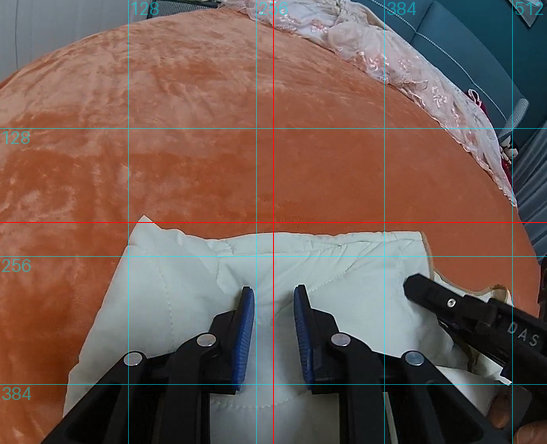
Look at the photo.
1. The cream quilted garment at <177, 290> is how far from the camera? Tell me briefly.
Roughly 110 millimetres.
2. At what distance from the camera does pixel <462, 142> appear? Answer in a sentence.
Pixel <462, 142> sits about 814 millimetres away.
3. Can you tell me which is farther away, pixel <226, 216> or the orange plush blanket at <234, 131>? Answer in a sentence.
It's the orange plush blanket at <234, 131>.
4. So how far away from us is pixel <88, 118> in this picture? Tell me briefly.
Maybe 152 millimetres.
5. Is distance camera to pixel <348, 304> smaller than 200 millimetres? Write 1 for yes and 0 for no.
1
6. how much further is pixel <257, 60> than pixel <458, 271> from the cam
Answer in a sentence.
Pixel <257, 60> sits 129 millimetres further back.
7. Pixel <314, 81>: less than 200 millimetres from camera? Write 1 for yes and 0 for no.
0
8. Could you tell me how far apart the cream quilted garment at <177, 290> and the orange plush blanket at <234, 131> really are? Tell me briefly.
roughly 149 millimetres
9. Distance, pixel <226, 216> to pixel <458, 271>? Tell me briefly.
Roughly 261 millimetres.
